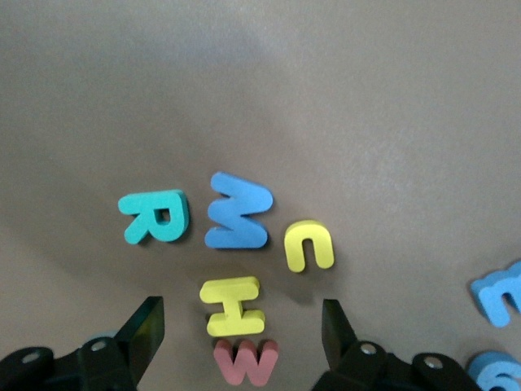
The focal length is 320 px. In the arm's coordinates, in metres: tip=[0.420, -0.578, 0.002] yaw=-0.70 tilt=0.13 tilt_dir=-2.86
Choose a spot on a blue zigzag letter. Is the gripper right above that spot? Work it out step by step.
Blue zigzag letter: pixel (250, 199)
Spot straight below the gripper: (243, 315)
Offset right in the picture ≈ 0.005 m
Offset up in the picture ≈ 0.063 m
Picture right, in the arm's axes = (cos(yaw), sin(yaw)) = (cos(-0.70), sin(-0.70)) = (0.765, -0.644)
Picture up, in the arm's axes = (-sin(yaw), cos(yaw)) = (0.644, 0.765)
Move = offset right × picture right + offset up × picture up = 0.005 × (0.765, -0.644) + 0.063 × (0.644, 0.765) = (0.044, 0.045) m
Goal = tip + move = (0.420, -0.578) + (0.044, 0.045) = (0.464, -0.533) m
Length of the move = √(0.044² + 0.045²) = 0.063 m
Lined up (within 0.02 m)? 0.063 ≥ 0.02, so no
